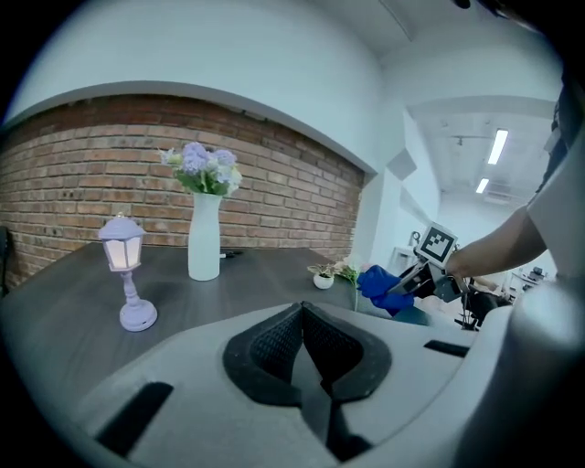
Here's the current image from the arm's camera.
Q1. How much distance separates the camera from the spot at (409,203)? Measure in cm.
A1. Approx. 165.4 cm.

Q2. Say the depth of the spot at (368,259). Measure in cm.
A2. Approx. 103.9 cm.

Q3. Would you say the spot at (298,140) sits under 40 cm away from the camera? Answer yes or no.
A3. No.

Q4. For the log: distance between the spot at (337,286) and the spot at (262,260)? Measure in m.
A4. Approx. 0.312 m.

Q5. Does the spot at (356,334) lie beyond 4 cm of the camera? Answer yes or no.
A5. Yes.

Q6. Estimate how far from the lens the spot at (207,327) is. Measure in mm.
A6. Approx. 66 mm.

